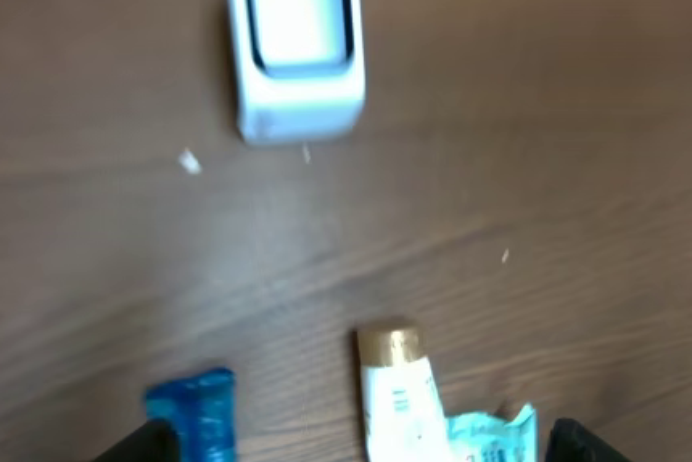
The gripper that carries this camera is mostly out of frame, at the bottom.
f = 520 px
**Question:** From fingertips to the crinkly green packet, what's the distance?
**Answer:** 0.350 m.

